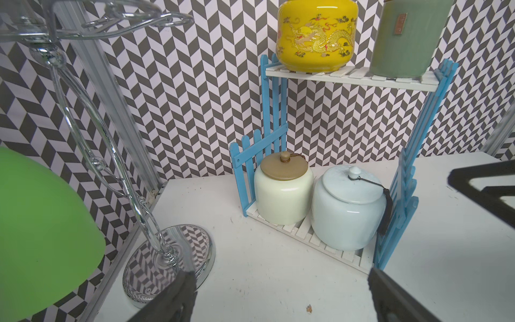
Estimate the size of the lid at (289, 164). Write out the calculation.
Physical span ≈ 9.9 cm
Edges: (262, 171), (306, 161)
Span in pixels = √((306 − 262)² + (171 − 161)²) = 45 px
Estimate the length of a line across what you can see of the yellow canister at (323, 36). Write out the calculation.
Physical span ≈ 12.0 cm
Edges: (277, 36), (354, 36)
Span in pixels = 354 − 277 = 77 px
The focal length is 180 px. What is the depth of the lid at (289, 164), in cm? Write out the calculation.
Distance = focal length × physical span / span in pixels = 180 × 9.9 / 45 = 39.6 cm
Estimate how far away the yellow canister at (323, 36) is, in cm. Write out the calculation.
Distance = focal length × physical span / span in pixels = 180 × 12.0 / 77 = 28.1 cm
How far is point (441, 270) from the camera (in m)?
0.324
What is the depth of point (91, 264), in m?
0.152
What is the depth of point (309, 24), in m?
0.259
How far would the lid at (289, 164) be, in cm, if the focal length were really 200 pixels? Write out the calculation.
Distance = focal length × physical span / span in pixels = 200 × 9.9 / 45 = 44.0 cm
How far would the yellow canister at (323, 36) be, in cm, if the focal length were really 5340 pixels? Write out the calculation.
Distance = focal length × physical span / span in pixels = 5340 × 12.0 / 77 = 832.2 cm
